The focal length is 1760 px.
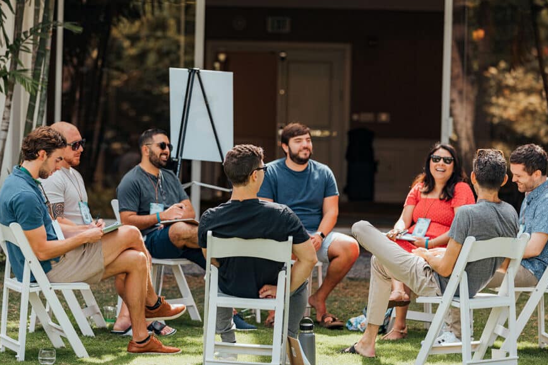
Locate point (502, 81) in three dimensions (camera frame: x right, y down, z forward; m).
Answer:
(2.01, -0.89, 15.49)

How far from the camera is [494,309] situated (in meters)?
7.79

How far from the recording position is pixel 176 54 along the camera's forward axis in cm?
1510

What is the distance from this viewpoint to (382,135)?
82.5ft

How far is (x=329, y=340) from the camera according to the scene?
8.85 m

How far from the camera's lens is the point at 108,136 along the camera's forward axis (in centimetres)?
1513

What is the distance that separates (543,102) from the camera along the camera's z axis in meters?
15.5

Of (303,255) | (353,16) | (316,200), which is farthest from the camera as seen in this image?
(353,16)

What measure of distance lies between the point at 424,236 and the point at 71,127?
1994mm

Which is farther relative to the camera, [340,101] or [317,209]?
[340,101]

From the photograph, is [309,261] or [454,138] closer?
[309,261]

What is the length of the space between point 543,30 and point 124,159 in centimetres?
380

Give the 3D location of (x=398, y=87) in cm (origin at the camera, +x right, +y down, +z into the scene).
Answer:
(177, -136, 2510)

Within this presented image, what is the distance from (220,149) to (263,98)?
557 inches

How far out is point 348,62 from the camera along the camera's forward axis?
81.9 feet

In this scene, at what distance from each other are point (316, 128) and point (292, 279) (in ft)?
58.1

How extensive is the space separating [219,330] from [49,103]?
7.59 m

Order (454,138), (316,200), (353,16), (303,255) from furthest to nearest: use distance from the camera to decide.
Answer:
(353,16) > (454,138) > (316,200) > (303,255)

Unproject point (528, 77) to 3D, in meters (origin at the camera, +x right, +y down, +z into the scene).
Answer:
(2.25, -0.93, 15.57)

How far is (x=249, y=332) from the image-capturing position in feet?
30.4

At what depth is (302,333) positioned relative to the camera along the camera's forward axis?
7.42 metres

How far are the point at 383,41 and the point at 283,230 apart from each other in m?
18.0

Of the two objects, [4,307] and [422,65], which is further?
[422,65]
